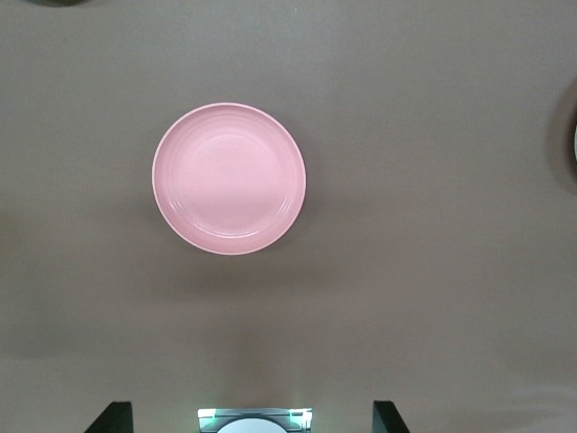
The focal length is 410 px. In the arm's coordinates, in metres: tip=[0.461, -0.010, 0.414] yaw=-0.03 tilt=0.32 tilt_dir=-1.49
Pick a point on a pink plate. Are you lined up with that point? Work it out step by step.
Pink plate: pixel (229, 177)
Spot straight below the gripper: (259, 180)
Gap right in the image: about -0.040 m
Gap up in the image: about 0.005 m
Image right, in the arm's axes = (cos(yaw), sin(yaw)) = (cos(-0.03), sin(-0.03)) = (1.000, -0.030)
Image up, in the arm's axes = (-sin(yaw), cos(yaw)) = (0.030, 1.000)
Move = gap right * image right + gap up * image up = -0.040 * (1.000, -0.030) + 0.005 * (0.030, 1.000) = (-0.040, 0.006) m
Goal = tip + move = (0.461, -0.010) + (-0.040, 0.006) = (0.421, -0.004) m
Length of the move = sqrt((-0.040)^2 + 0.006^2) = 0.040 m
Lined up (within 0.02 m)? 0.040 >= 0.02, so no
